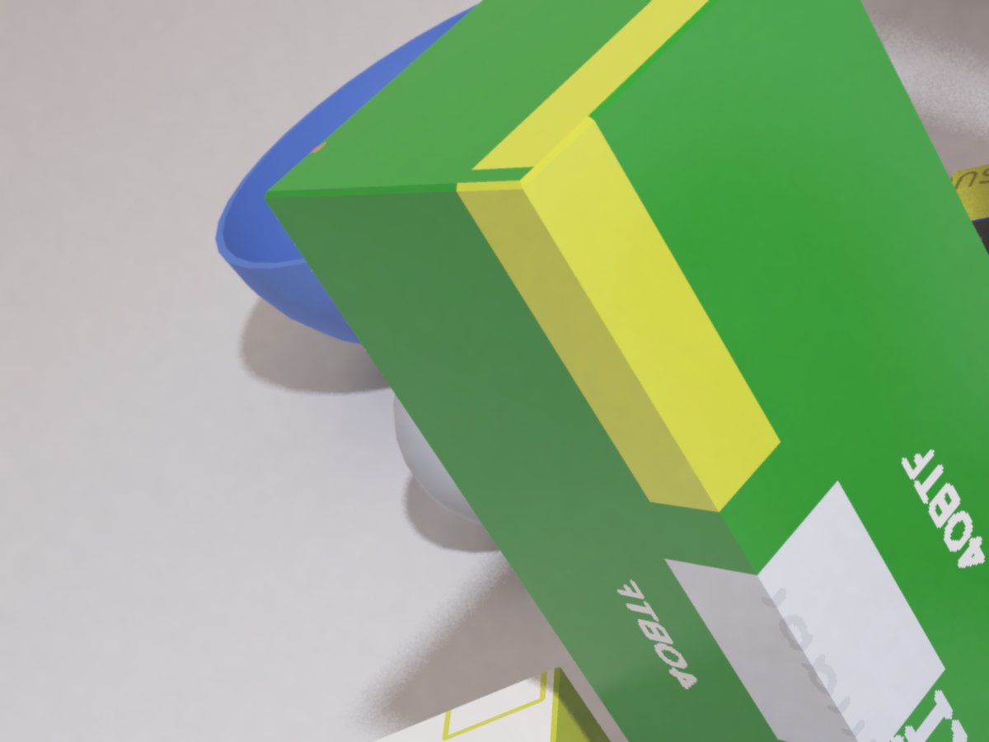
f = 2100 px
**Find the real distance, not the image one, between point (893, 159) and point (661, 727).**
11.0 centimeters

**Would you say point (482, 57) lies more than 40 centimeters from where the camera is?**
No

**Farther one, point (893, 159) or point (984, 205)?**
Point (984, 205)

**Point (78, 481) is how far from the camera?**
82.0 centimeters

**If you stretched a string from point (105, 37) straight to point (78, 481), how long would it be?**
70.6 centimeters

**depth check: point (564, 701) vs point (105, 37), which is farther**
Point (105, 37)

